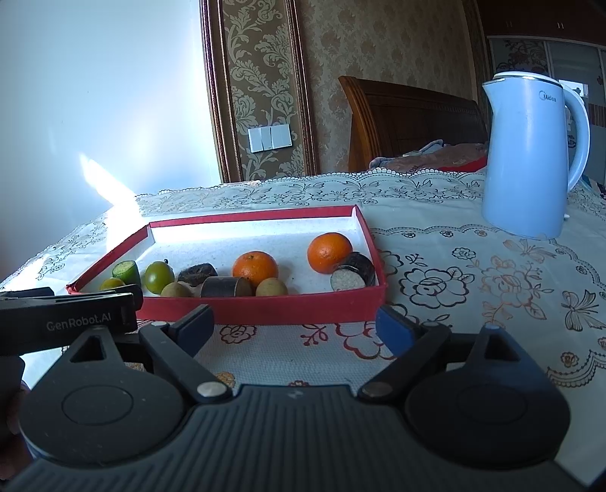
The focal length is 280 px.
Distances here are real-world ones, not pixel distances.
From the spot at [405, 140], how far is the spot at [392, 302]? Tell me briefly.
Estimated: 134.1 cm.
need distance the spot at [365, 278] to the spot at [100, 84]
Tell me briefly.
Looks like 100.5 cm.
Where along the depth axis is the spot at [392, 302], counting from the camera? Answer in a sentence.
I'd estimate 22.8 cm.
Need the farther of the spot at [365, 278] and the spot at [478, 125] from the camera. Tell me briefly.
Looks like the spot at [478, 125].
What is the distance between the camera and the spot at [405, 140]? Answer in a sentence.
Its depth is about 133.5 cm.
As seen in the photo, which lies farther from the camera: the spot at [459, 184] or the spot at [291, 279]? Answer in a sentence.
That would be the spot at [459, 184].
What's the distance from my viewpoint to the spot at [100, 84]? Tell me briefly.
67.3 cm from the camera.
